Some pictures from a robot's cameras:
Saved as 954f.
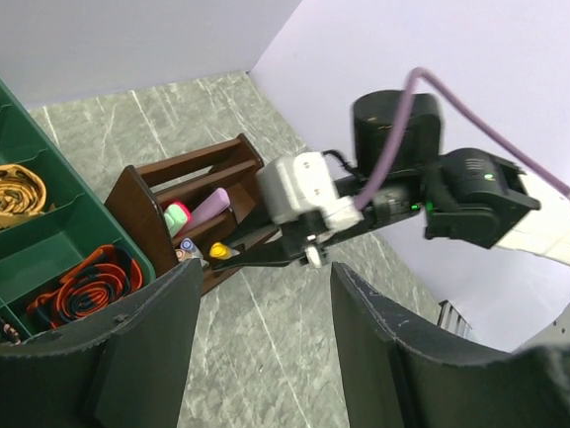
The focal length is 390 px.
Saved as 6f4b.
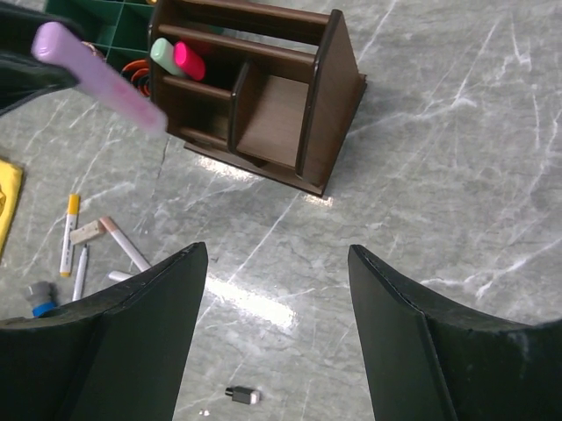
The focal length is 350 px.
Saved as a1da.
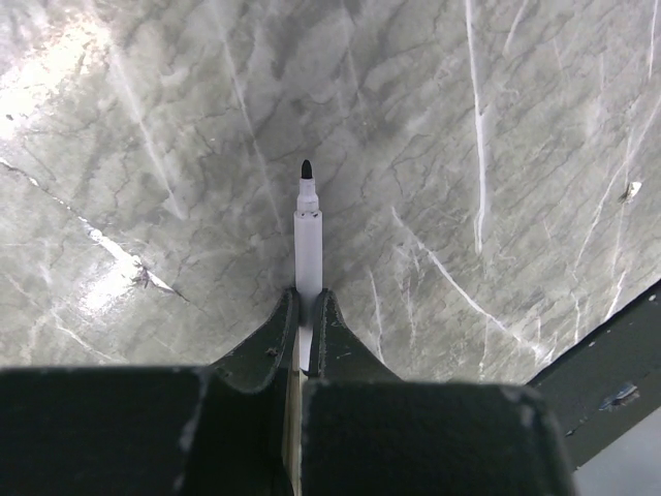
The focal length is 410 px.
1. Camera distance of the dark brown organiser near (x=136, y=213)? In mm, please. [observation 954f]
384 mm
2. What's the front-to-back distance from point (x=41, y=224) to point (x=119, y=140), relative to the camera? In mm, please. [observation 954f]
176 mm
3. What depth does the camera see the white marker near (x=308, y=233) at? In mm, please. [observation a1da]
130 mm
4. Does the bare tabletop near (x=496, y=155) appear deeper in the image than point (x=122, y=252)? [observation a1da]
yes
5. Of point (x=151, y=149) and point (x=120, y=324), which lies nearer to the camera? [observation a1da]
point (x=151, y=149)
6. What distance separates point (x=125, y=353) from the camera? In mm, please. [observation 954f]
78 mm
